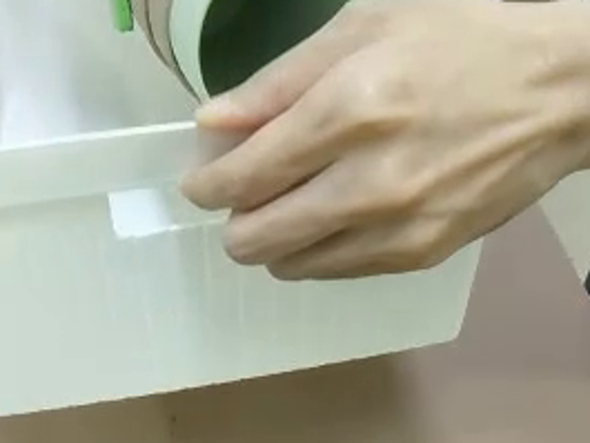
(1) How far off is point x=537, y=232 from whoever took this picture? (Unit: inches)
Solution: About 25.1 inches
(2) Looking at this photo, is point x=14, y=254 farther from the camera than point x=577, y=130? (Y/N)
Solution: Y
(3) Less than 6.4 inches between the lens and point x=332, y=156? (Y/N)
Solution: N
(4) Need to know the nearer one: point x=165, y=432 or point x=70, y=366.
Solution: Point x=70, y=366
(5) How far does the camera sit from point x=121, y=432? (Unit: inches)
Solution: About 19.0 inches
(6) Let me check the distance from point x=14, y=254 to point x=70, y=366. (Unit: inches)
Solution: About 3.1 inches
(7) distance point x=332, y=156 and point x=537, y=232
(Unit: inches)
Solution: About 16.7 inches
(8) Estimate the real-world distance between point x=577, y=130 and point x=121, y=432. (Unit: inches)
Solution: About 13.4 inches
